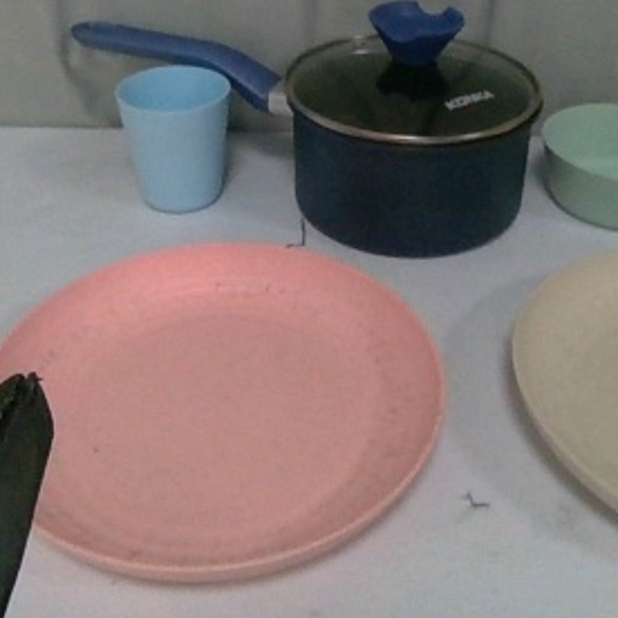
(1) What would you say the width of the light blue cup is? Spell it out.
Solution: six centimetres
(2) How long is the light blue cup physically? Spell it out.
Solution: eleven centimetres
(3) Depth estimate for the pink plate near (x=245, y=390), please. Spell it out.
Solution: forty-seven centimetres
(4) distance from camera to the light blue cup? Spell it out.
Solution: fifty-nine centimetres
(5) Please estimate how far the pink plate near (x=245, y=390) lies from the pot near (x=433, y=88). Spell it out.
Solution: twenty-three centimetres
